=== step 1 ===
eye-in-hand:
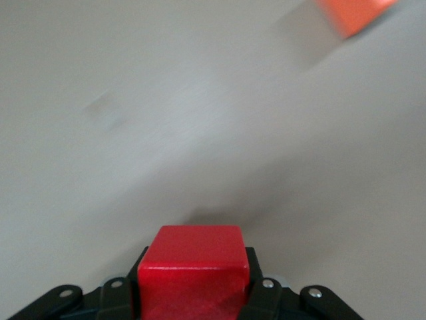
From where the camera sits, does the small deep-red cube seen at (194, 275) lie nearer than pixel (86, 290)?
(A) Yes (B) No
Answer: A
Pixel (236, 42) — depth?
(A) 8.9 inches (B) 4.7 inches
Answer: A
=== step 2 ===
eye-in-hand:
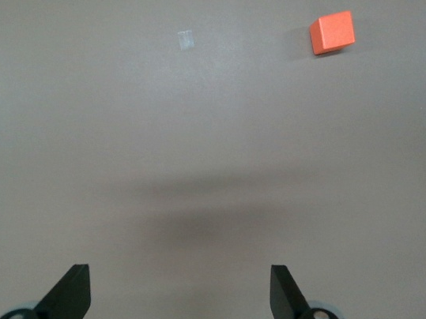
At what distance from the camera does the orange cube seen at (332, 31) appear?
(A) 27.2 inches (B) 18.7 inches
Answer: B
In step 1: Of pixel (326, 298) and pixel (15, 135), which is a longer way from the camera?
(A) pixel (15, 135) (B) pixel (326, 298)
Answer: A
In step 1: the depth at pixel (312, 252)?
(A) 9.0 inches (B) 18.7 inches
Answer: A
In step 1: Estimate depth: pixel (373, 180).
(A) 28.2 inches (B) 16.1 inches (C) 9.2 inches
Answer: C
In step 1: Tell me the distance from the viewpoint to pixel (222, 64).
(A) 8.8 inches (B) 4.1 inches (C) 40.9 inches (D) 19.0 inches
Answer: A
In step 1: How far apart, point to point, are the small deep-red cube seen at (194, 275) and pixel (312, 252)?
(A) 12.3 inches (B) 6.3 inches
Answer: B
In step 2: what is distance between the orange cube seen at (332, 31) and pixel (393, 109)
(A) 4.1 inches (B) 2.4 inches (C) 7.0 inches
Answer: C
